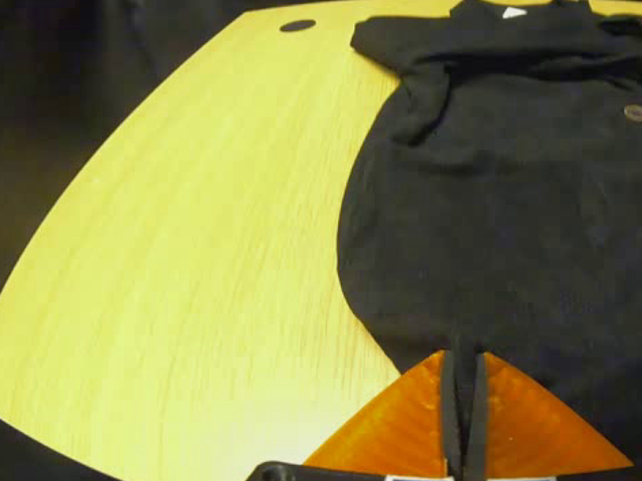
Looking at the yellow wooden table at (186, 228) and the black buttoned garment at (555, 228), what sits nearer the lens is the black buttoned garment.
Measured point to point, the black buttoned garment at (555, 228) and the yellow wooden table at (186, 228) are 9.1 in apart.
Of the point at (536, 363) and the point at (157, 352), the shallower in depth is the point at (536, 363).
The point at (499, 301) and the point at (446, 432) sit about 4.3 in from each other.
